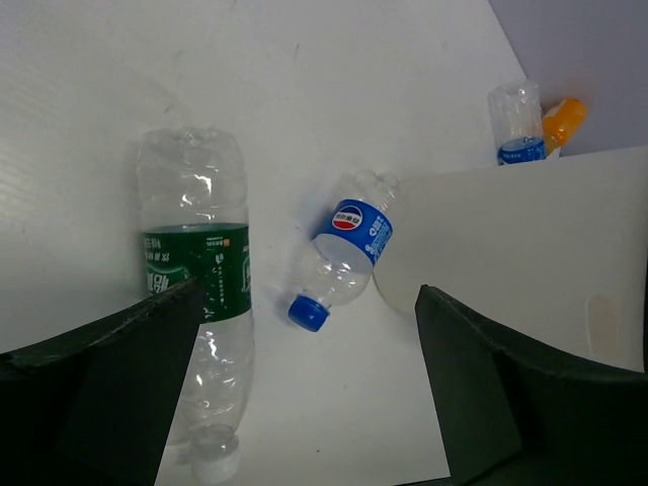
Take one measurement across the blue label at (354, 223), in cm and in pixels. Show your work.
Physical span ~ 5.2 cm
Edges: (335, 211), (385, 243)
Span in the image = sqrt((385 - 335)**2 + (243 - 211)**2) = 59 px
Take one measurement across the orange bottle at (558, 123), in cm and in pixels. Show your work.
Physical span ~ 6.2 cm
Edges: (547, 114), (572, 136)
Span in the image = sqrt((572 - 547)**2 + (136 - 114)**2) = 33 px
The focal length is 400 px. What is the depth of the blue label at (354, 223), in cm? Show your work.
Distance from the camera = focal length * physical span / span in the image = 400 * 5.2 / 59 = 35.3 cm
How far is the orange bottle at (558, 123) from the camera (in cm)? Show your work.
Distance from the camera = focal length * physical span / span in the image = 400 * 6.2 / 33 = 75.2 cm
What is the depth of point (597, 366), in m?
0.074
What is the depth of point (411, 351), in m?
0.500
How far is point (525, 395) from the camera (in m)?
0.070
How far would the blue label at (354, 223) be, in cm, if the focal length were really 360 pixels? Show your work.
Distance from the camera = focal length * physical span / span in the image = 360 * 5.2 / 59 = 31.7 cm
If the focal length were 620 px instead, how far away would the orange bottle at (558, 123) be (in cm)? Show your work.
Distance from the camera = focal length * physical span / span in the image = 620 * 6.2 / 33 = 116.5 cm
